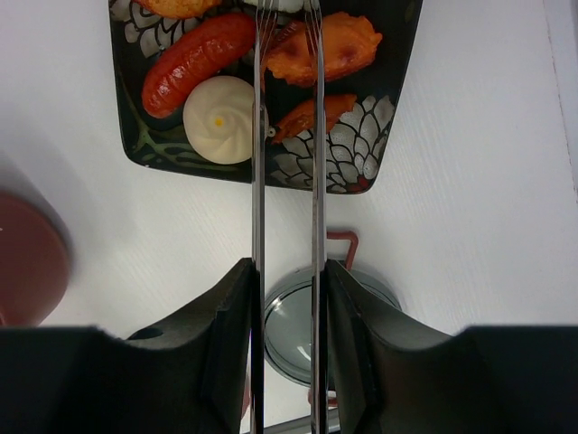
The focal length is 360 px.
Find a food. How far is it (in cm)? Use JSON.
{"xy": [223, 38], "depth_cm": 21.9}
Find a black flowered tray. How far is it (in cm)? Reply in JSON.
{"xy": [155, 144], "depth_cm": 26.3}
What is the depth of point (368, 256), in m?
0.317
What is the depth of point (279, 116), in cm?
25.6
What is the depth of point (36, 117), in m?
0.277
